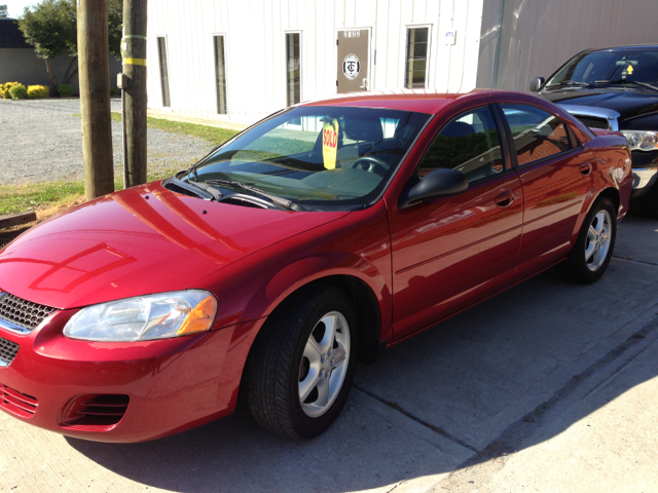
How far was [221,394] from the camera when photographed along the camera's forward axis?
246 centimetres

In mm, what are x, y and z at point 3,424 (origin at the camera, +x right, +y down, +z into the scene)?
(-1676, 919, 2992)

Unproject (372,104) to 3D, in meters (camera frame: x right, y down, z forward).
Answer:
(0.28, -0.92, 3.74)

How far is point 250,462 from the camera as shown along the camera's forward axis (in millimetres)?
2707

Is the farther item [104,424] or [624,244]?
[624,244]

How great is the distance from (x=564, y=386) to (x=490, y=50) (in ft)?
28.2

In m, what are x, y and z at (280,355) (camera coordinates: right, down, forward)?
(-0.21, 0.48, 2.53)

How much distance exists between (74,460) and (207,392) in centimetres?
84

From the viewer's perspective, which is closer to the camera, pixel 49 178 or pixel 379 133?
pixel 379 133

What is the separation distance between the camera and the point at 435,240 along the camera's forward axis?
10.6 feet

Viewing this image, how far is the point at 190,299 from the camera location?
2354mm

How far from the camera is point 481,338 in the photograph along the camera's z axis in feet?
12.9

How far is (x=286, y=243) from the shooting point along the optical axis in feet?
8.65

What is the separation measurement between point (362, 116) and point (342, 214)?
96 cm

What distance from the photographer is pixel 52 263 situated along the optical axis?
2645mm

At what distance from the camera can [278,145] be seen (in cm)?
391

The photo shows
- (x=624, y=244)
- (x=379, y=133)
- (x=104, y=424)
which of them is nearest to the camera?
(x=104, y=424)

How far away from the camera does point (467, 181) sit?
126 inches

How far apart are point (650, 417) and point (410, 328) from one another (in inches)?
51.8

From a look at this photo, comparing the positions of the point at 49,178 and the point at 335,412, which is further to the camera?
the point at 49,178

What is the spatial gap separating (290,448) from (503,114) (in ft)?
8.28

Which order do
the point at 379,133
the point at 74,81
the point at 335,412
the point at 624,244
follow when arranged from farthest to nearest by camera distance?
the point at 74,81 > the point at 624,244 > the point at 379,133 > the point at 335,412

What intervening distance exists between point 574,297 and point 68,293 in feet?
12.2
